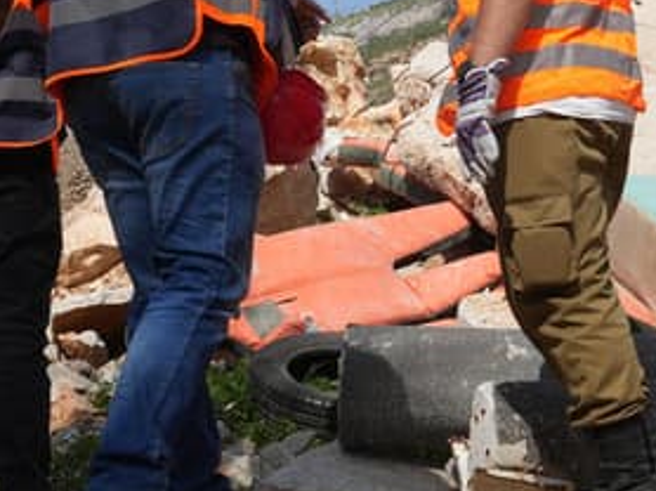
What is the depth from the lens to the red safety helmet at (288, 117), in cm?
377.5
